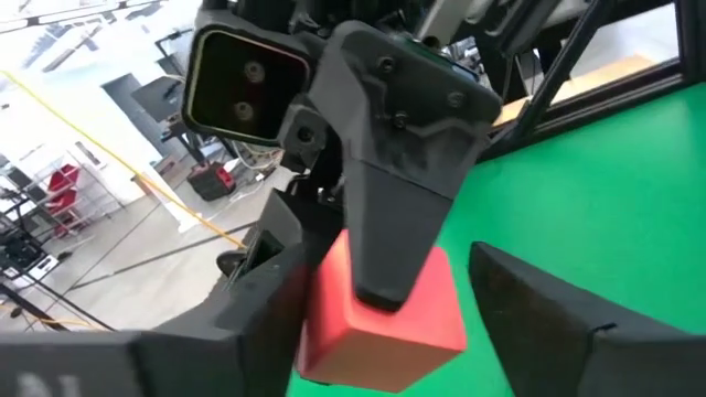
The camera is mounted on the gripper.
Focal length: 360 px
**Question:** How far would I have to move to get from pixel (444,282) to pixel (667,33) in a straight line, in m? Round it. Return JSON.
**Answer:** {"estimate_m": 0.74}

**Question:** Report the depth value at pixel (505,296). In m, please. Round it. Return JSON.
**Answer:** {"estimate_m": 0.08}

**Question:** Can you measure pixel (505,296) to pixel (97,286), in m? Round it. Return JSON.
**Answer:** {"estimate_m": 4.86}

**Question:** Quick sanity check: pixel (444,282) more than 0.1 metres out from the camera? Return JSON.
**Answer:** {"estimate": false}

